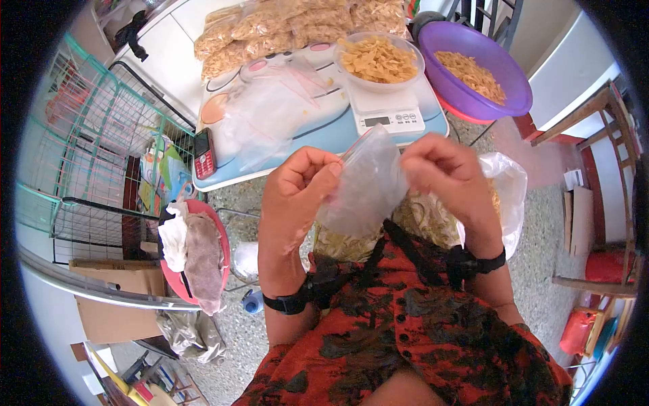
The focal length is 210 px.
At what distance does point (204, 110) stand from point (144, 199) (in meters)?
1.186

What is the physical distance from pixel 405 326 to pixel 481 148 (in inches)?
43.98

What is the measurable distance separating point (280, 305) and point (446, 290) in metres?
0.226

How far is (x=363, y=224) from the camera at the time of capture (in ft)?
1.260

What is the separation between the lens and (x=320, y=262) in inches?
14.80

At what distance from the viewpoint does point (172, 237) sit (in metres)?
0.445

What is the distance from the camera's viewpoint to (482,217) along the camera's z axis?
0.610 feet

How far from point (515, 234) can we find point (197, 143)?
0.888 meters

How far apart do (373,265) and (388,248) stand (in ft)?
0.162

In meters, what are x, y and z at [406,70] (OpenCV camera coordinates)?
(0.141, -0.254, 0.323)

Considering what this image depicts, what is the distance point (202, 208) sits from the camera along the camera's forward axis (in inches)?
19.89

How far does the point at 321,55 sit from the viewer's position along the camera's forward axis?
0.434 metres

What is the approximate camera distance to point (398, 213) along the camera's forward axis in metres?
0.468

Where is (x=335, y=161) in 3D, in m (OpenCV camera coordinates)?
(0.003, -0.045, 0.222)

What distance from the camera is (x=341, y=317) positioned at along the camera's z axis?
248 millimetres

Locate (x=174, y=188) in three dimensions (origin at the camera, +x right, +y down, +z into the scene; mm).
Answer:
(-917, -88, 947)

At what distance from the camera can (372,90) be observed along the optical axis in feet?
1.128
